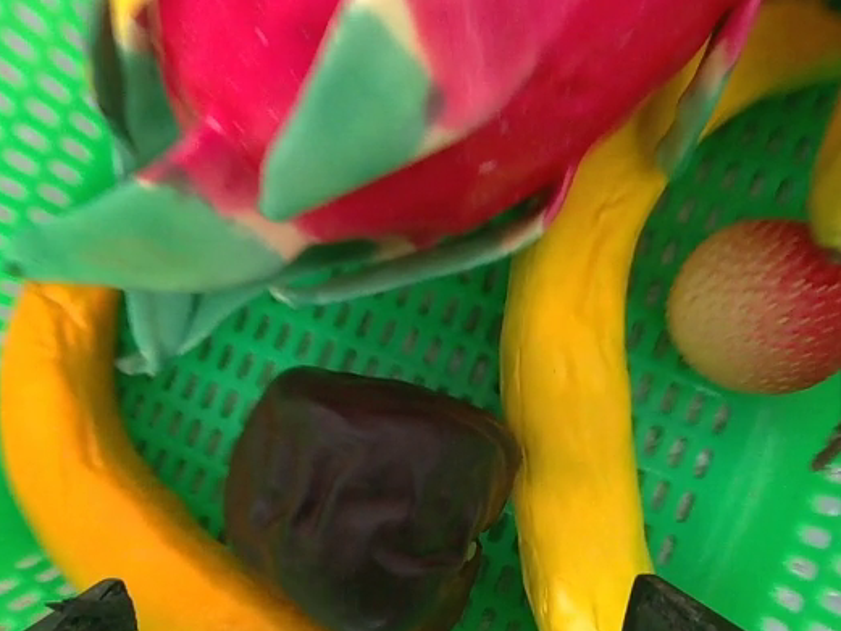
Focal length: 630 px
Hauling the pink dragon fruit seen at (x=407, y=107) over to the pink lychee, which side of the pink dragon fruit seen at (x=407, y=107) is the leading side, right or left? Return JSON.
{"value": "right"}
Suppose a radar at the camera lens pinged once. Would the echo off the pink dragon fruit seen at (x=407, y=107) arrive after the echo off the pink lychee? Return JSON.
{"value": "no"}
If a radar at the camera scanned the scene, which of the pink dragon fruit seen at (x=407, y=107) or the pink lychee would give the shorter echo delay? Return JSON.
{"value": "the pink dragon fruit"}
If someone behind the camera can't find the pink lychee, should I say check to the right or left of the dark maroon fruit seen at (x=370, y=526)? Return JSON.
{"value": "right"}
